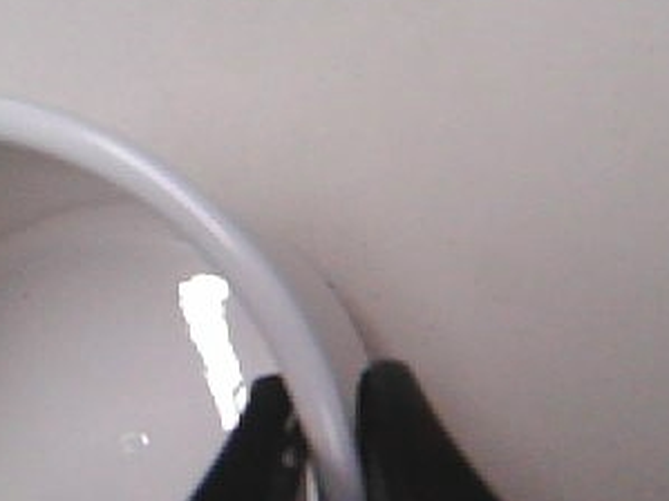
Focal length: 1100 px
The nearer to the camera, of the spot at (533, 41) and the spot at (104, 499), is the spot at (104, 499).
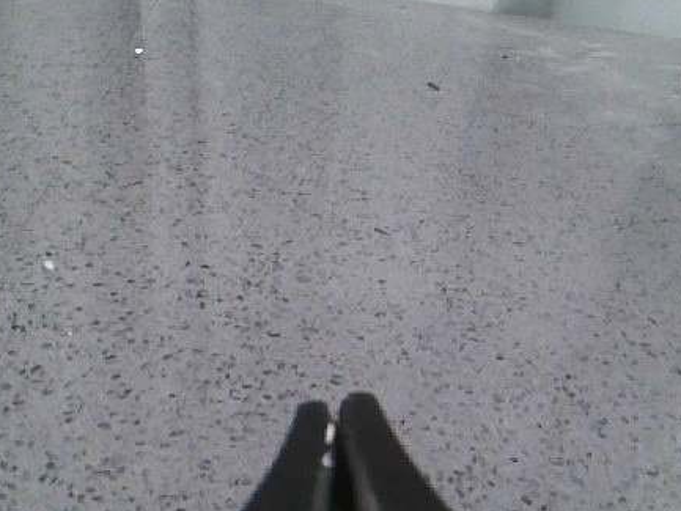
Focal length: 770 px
The nearer to the camera, of the spot at (49, 266) and the spot at (224, 447), is the spot at (224, 447).
